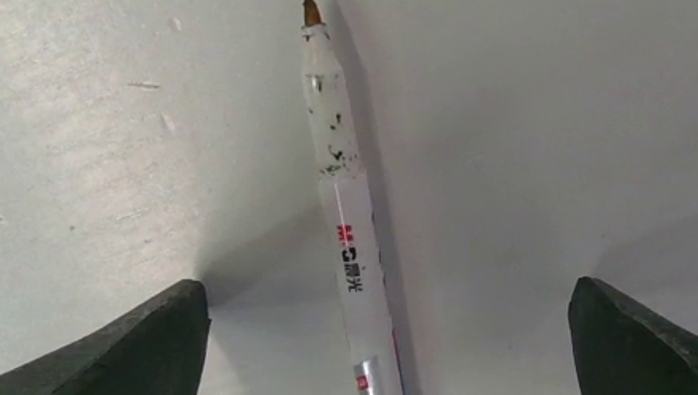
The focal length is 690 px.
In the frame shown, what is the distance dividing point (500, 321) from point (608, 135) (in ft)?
0.16

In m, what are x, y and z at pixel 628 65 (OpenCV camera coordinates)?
(0.056, -0.026, 0.134)

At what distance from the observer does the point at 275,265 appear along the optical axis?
15.2 cm

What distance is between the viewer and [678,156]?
14.0cm

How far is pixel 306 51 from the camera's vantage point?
0.444 ft

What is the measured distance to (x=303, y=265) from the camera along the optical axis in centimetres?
15.1

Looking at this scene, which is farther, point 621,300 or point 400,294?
point 400,294

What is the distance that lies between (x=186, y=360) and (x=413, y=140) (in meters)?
0.06

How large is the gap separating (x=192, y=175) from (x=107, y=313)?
0.04 m

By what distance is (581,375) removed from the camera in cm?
13.8

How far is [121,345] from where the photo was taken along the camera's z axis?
0.343ft

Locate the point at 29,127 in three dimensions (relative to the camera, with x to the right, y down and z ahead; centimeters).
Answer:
(-6.4, -1.4, 14.3)

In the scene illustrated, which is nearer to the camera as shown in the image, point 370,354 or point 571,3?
point 571,3

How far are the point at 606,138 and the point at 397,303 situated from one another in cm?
5.8

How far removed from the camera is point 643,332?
4.16 inches

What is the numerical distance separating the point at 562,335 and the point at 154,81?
10.5 cm

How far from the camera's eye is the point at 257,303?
155mm

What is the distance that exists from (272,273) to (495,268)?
4.9cm

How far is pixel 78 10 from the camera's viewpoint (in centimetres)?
13.5

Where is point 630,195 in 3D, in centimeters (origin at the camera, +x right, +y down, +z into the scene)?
(6.1, 0.0, 14.3)
